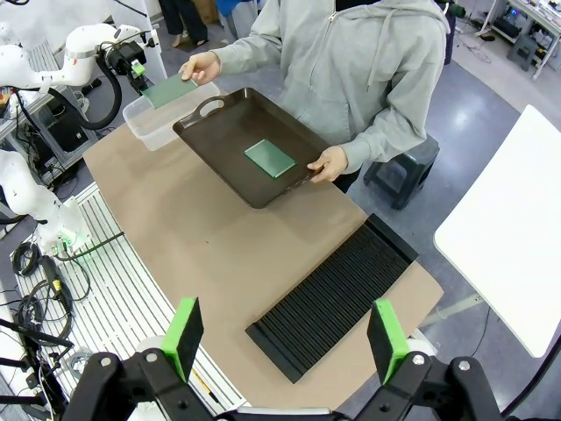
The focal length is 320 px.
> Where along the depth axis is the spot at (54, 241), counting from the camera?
935 mm
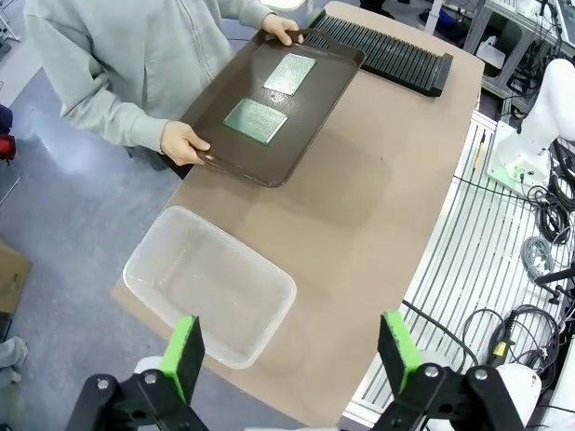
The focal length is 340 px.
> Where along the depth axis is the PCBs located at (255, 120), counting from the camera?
671 mm
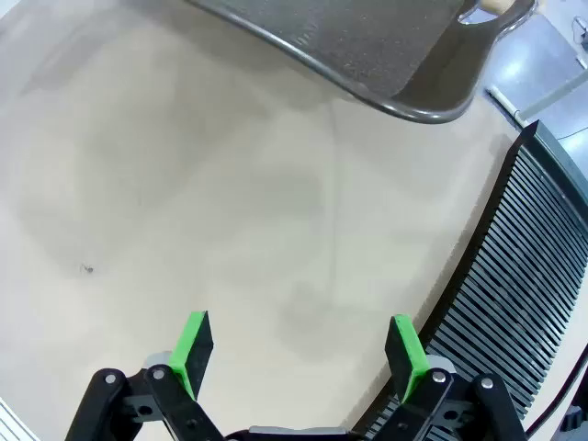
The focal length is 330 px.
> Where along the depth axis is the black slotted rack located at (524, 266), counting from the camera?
277 mm
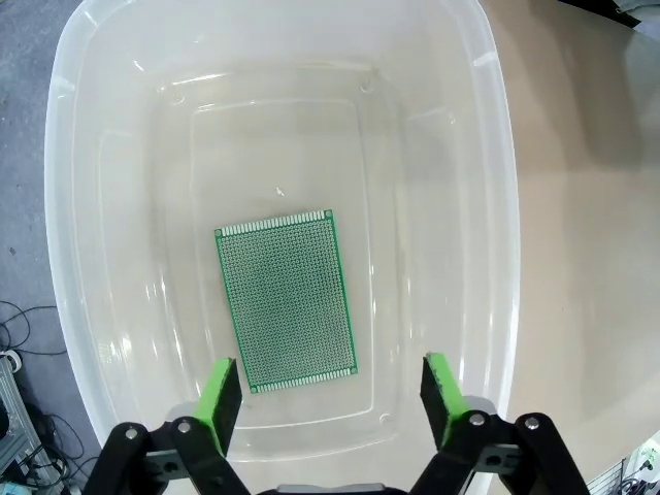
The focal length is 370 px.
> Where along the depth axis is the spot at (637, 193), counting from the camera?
298 mm
